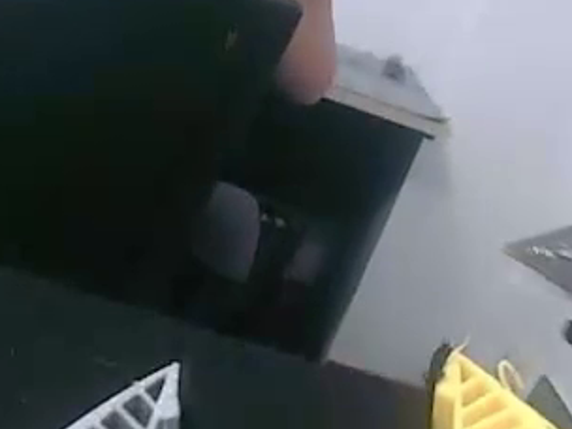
nearer of the surface at (294, 117) and the surface at (196, 192) ... The surface at (196, 192).
lens-to-surface at (224, 64) distance ... 0.704 metres.
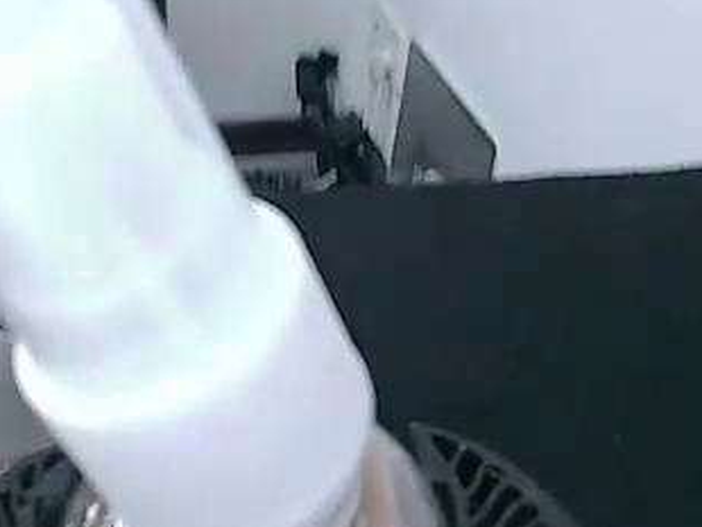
nearer of the surface at (503, 204) and the surface at (46, 32) ... The surface at (46, 32).
lens-to-surface at (467, 322) distance ... 0.312 metres.
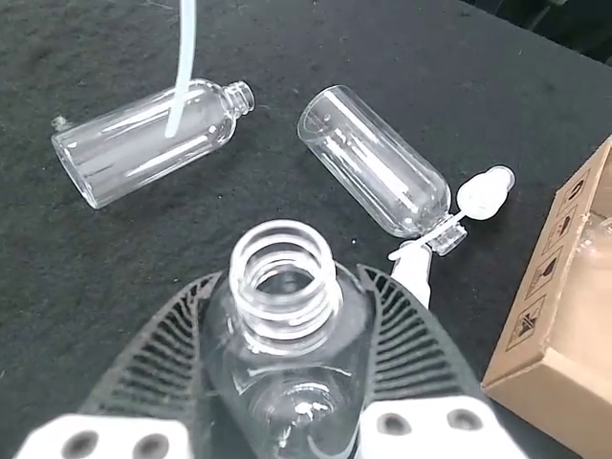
nearer of the uncapped bottle @ (288, 378) and the surface at (58, 178) ... The uncapped bottle @ (288, 378).
lens-to-surface at (45, 410) distance ... 0.179 metres.
